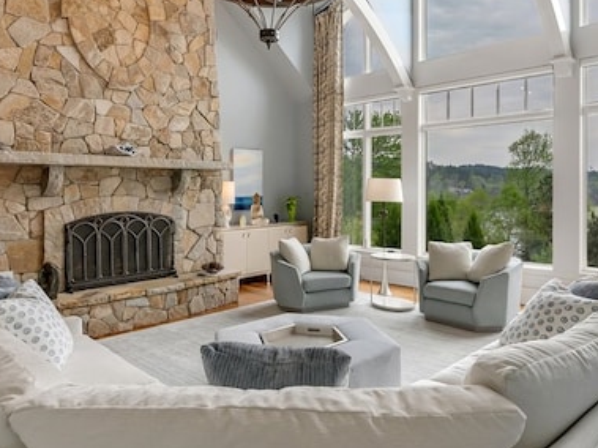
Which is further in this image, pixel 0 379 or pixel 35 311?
pixel 35 311

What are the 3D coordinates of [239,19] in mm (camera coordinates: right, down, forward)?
(-841, -2928, 7127)

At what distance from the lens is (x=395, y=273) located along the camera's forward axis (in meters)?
6.86

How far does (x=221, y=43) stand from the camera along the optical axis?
279 inches

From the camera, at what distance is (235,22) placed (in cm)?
716

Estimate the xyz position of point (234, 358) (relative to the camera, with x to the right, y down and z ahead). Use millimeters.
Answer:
(-204, 434, 1705)

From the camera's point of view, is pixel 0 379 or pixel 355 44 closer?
pixel 0 379

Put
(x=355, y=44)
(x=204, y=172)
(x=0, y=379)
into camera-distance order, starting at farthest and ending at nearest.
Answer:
(x=355, y=44) > (x=204, y=172) > (x=0, y=379)

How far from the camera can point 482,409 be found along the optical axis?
119 cm

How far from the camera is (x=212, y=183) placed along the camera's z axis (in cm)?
610

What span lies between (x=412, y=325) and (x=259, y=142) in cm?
389

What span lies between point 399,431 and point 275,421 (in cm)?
28

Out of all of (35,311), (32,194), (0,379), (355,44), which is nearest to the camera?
(0,379)

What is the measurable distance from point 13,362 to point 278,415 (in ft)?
2.74

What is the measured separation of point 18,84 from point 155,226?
1862 mm

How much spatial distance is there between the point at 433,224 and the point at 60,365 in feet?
16.1

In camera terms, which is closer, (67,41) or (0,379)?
(0,379)

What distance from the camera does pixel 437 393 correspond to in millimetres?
1257

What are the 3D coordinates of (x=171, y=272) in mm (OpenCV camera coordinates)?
(-1373, 508, 5706)

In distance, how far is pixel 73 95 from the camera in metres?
5.01

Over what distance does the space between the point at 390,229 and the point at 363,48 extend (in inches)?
106

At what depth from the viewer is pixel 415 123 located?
6522mm

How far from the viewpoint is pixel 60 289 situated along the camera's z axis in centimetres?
493
